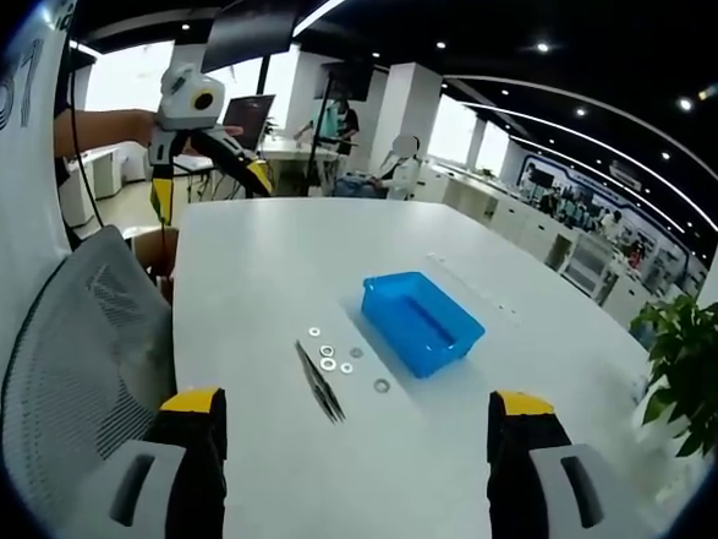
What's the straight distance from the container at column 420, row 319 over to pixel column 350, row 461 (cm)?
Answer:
About 26.6 cm, straight-line.
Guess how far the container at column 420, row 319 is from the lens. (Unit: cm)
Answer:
That's 42.1 cm.
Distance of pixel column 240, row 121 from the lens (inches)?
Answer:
Estimated at 31.3 in.
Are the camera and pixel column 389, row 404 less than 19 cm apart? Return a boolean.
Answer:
False
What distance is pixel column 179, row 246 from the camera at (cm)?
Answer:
It's roughly 46.0 cm from the lens.
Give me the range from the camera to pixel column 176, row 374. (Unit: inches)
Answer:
Roughly 9.1 in.
